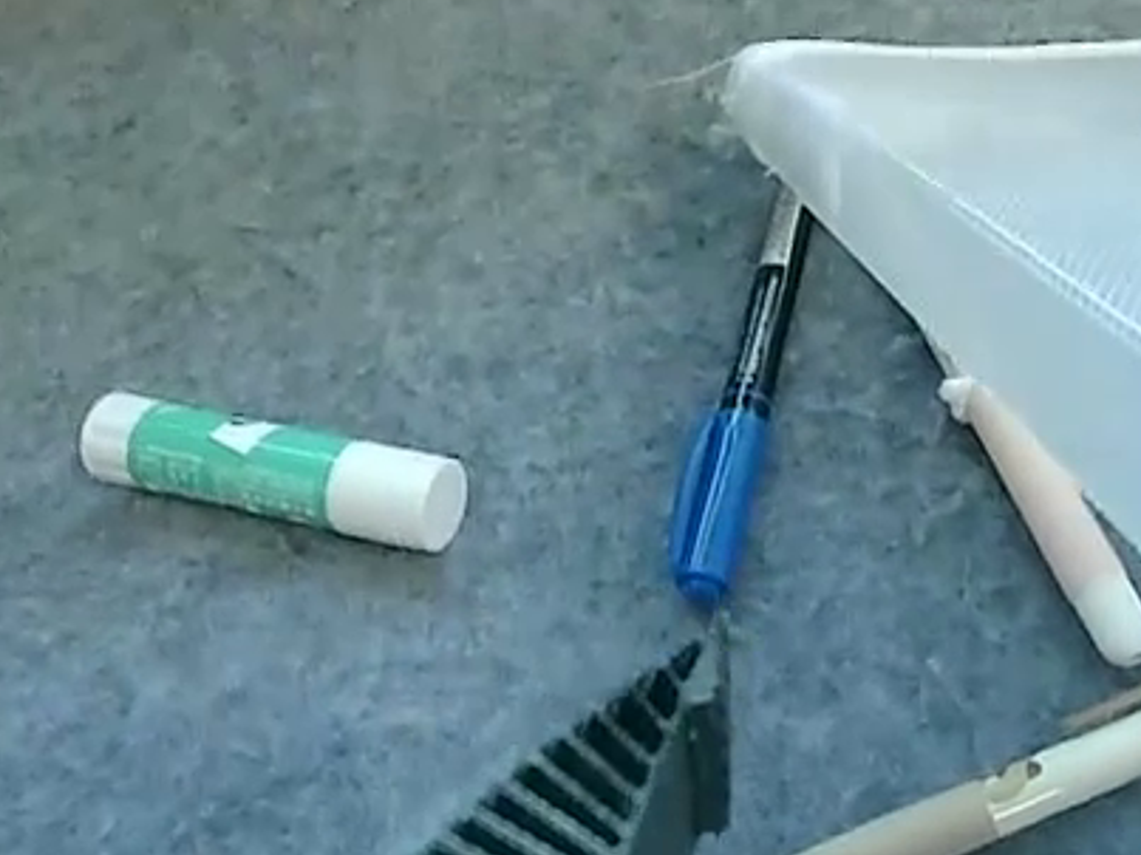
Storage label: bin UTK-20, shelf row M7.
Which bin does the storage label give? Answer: Bin UTK-20
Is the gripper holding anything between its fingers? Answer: Nothing that can be seen.
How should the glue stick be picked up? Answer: Grip it gently around its middle.
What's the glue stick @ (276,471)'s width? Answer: I'd put it at 2.0 cm.
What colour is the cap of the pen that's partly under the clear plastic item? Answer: The pen's cap is blue.
